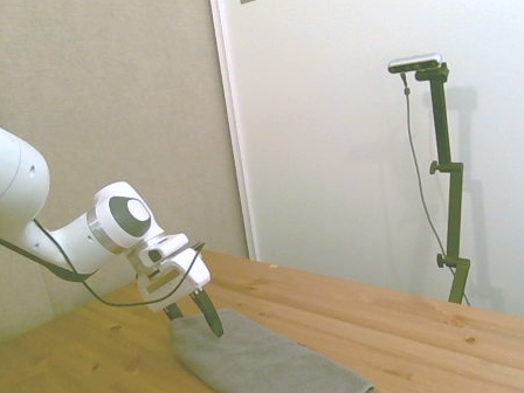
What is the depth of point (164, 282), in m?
0.89
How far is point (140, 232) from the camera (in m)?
0.80
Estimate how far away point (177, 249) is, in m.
0.84
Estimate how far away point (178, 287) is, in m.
0.86
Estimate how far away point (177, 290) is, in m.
0.87
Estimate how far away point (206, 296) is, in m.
0.86
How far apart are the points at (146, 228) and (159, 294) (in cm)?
16.1
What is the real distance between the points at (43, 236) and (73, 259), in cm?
6.2
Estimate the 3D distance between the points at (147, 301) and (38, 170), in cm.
43.0
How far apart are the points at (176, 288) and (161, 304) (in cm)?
7.8
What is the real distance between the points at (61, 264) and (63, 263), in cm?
0.4
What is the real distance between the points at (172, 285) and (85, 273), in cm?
15.7
